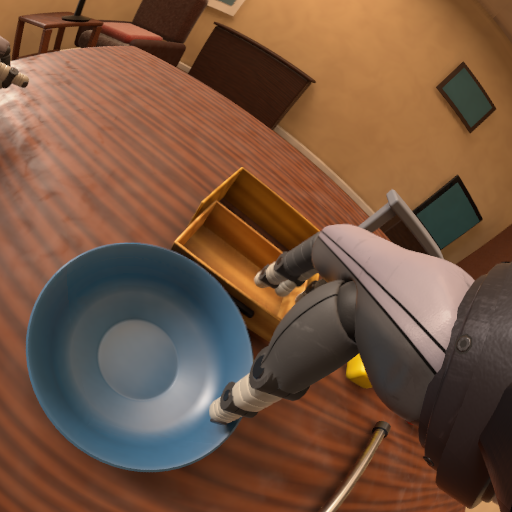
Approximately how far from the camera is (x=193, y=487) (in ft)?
0.39

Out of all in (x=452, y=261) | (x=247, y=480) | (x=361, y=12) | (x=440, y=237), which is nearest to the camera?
(x=247, y=480)

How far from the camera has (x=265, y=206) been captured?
30.4 cm

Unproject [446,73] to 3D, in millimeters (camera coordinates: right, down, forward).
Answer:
(2307, -2210, 1649)

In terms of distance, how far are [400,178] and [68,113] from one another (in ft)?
11.47

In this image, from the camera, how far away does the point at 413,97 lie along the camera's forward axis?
80.71 inches

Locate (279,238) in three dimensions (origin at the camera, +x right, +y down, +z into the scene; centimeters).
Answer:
(3.2, -2.4, 32.9)

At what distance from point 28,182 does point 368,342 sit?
0.994 ft

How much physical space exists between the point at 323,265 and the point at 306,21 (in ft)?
11.14

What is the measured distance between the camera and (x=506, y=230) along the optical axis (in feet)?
6.47

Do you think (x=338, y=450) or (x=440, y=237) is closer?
(x=338, y=450)

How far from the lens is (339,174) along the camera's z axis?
3.08 meters

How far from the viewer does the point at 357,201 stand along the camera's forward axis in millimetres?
3134

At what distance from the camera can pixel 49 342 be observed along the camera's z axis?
0.10 metres

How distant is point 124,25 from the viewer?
4.418 ft

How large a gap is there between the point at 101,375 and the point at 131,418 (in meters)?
0.04

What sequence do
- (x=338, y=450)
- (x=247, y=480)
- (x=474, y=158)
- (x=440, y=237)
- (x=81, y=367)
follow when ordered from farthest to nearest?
(x=440, y=237) > (x=474, y=158) > (x=338, y=450) > (x=247, y=480) > (x=81, y=367)

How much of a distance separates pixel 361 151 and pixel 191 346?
3.29 meters

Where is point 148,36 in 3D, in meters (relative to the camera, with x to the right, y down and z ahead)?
(-1.003, -2.047, 1.420)

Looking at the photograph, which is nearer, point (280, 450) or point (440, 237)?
point (280, 450)

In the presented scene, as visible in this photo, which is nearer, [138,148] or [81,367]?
[81,367]

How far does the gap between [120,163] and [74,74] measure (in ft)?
1.02

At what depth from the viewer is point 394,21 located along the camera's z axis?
1.50 metres
